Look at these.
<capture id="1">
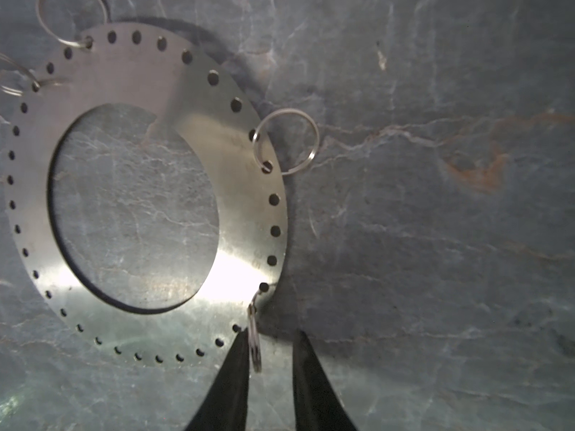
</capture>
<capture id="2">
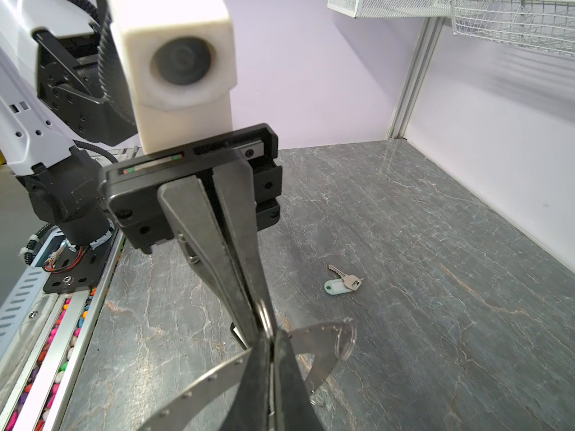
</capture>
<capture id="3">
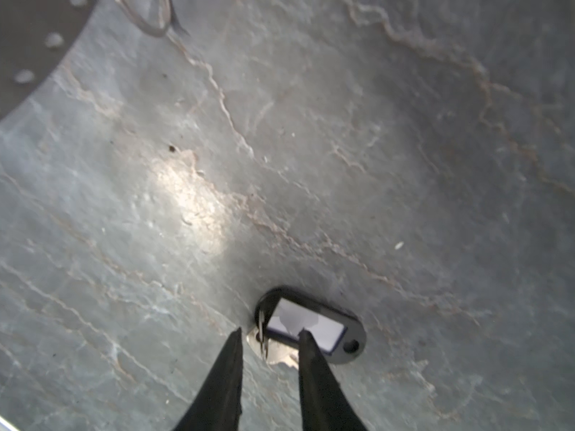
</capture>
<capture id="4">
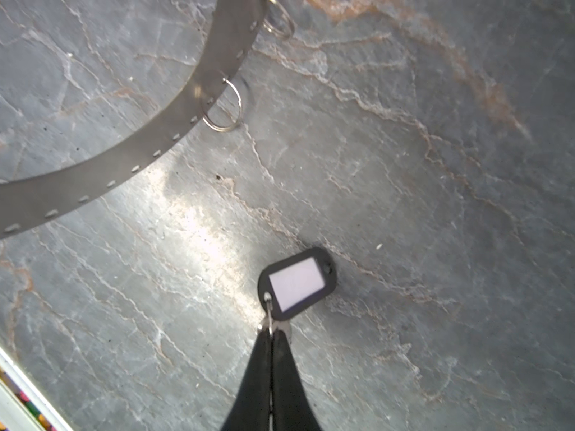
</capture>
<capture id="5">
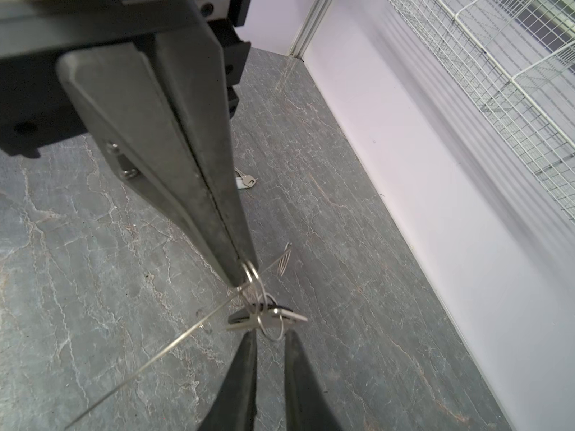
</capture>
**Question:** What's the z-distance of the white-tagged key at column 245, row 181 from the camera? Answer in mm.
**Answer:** 428 millimeters from the camera.

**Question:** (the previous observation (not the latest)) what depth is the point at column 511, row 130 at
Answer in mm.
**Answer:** Roughly 120 millimeters from the viewpoint.

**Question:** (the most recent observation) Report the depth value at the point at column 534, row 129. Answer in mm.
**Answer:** Close to 319 millimeters.

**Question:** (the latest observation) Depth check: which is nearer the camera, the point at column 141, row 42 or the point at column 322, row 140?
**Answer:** Going with the point at column 141, row 42.

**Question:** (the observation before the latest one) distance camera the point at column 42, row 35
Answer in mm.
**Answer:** Close to 112 millimeters.

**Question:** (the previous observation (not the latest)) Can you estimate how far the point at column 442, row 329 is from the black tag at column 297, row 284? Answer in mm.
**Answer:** approx 84 millimeters

